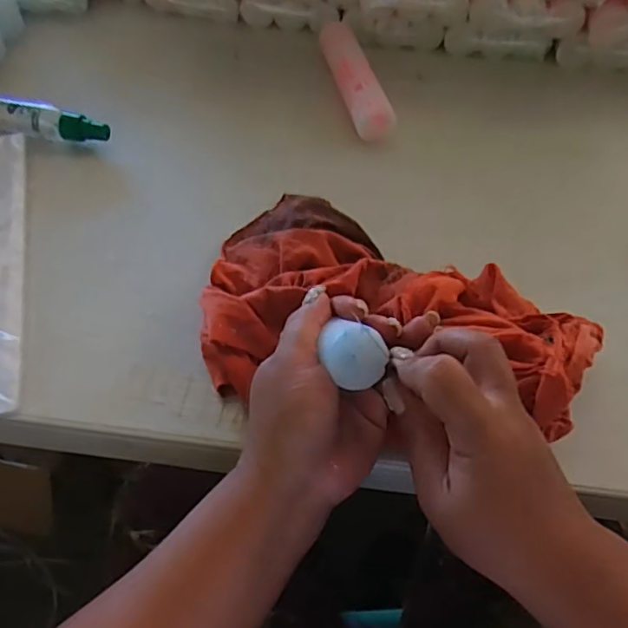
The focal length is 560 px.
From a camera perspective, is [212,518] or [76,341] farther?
[76,341]

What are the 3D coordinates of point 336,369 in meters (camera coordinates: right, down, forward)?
(0.012, 0.029, 0.292)

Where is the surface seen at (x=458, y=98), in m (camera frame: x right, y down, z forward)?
(0.136, -0.202, 0.528)

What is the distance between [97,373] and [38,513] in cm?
61.3

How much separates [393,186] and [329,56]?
0.524 feet

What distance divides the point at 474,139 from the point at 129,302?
0.320 metres

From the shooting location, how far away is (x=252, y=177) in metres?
0.474

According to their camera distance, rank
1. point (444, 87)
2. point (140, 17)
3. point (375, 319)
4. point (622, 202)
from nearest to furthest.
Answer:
point (375, 319), point (622, 202), point (444, 87), point (140, 17)

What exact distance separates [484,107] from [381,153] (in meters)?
0.116

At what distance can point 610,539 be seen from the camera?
0.257 metres

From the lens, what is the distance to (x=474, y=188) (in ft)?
1.521

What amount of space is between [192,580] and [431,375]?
0.487ft

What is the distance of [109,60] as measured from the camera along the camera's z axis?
56.7 cm

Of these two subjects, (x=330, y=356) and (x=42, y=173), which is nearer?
(x=330, y=356)

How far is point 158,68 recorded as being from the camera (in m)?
0.567

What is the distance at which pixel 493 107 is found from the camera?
518 millimetres

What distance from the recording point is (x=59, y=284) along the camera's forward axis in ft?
1.327

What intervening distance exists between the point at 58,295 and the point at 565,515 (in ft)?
1.130

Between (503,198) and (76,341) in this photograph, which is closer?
(76,341)

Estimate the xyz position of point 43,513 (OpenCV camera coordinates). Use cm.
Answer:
(-40.9, 30.2, 85.3)

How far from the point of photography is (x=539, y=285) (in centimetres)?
40.6

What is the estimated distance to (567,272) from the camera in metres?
0.410

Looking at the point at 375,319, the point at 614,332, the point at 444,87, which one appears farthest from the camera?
the point at 444,87
